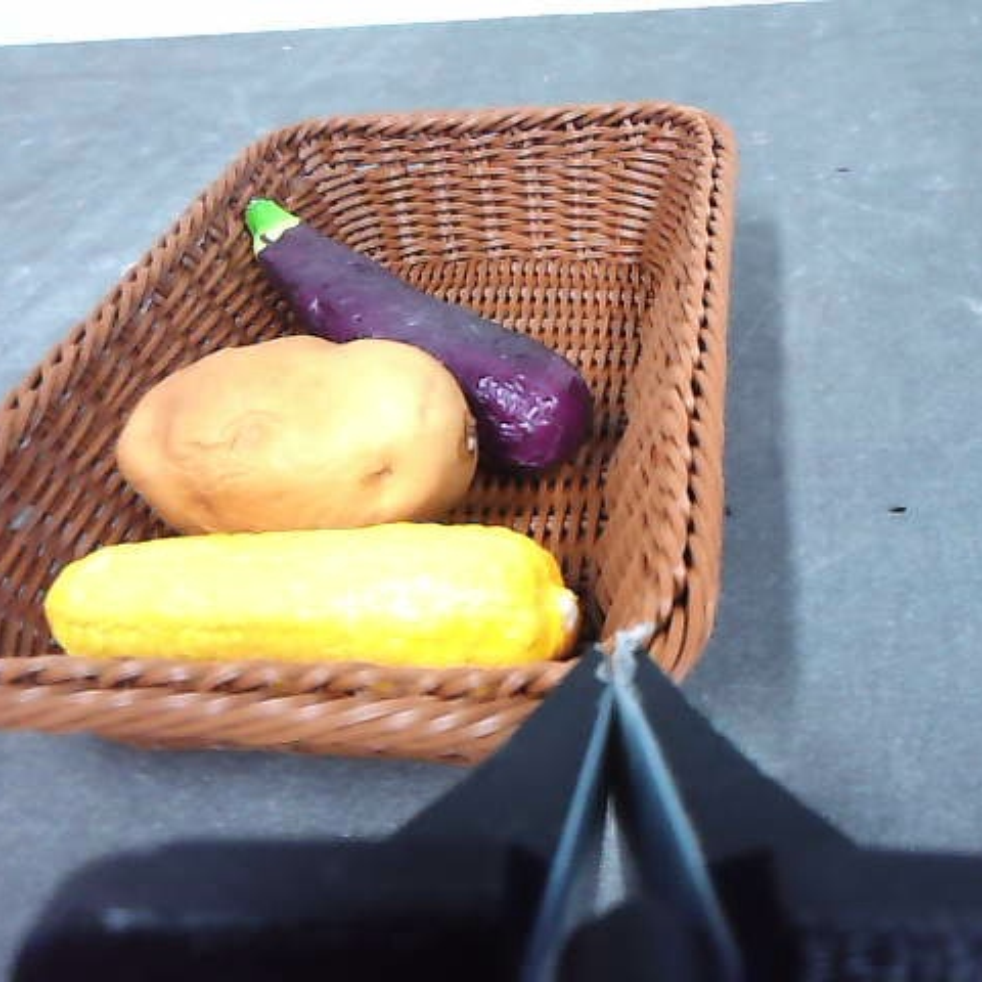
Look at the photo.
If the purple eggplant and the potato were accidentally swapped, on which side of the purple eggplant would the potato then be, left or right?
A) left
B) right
B) right
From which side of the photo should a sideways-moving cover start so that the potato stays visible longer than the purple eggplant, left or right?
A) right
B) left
A) right
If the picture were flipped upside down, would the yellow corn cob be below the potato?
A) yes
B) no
B) no
